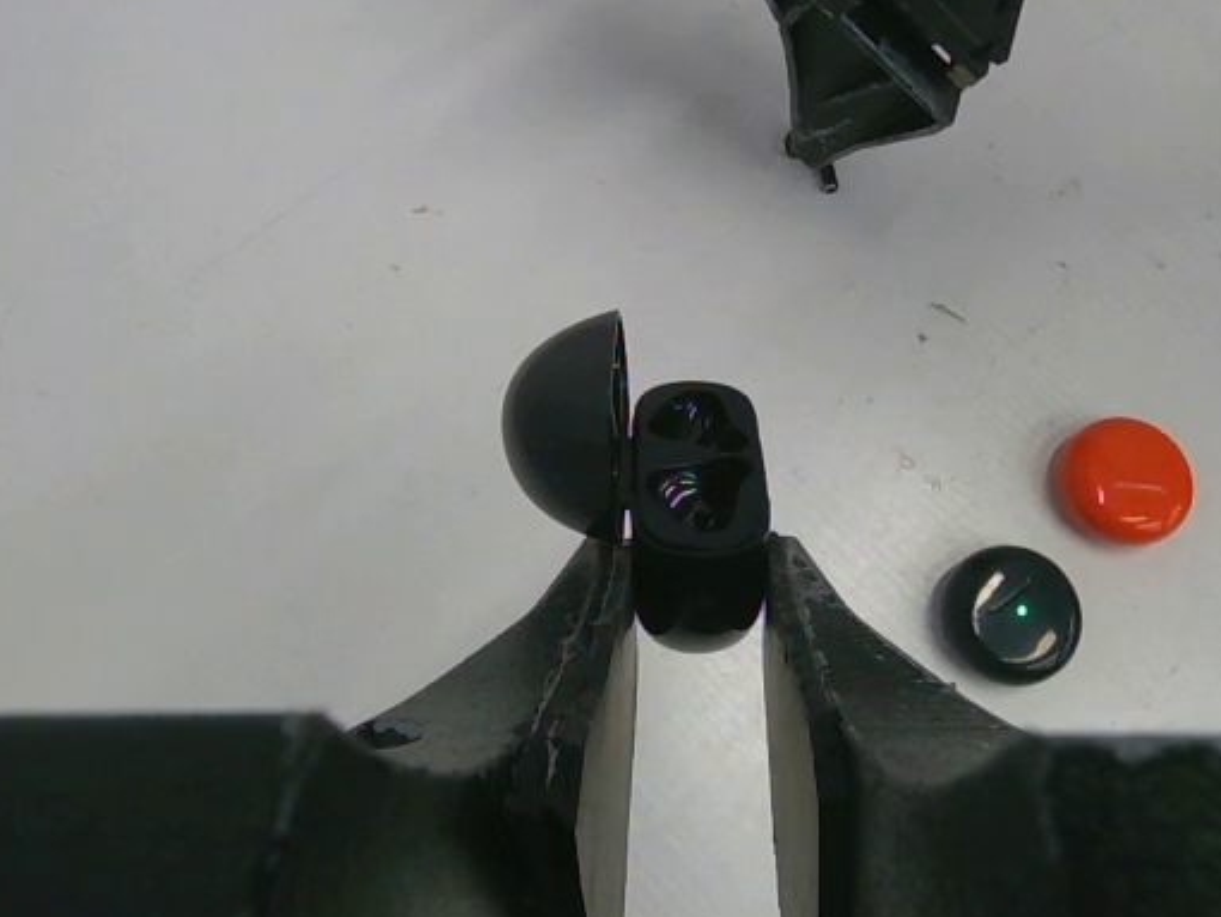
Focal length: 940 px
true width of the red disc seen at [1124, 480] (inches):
2.0
